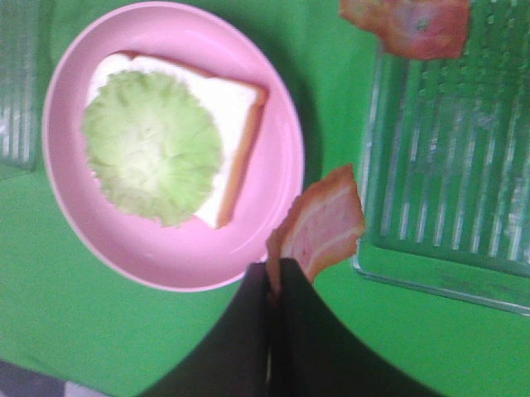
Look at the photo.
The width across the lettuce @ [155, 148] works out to 112 millimeters.
